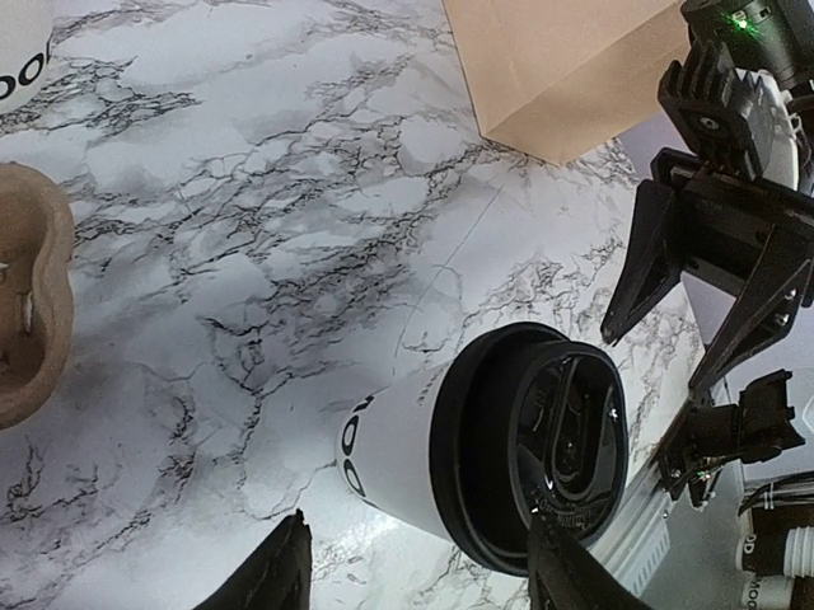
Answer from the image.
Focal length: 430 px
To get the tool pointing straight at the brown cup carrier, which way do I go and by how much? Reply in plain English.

Move 14.7 centimeters left and 6.6 centimeters up to align with the brown cup carrier.

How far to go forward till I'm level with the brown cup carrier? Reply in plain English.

Approximately 6.2 centimeters.

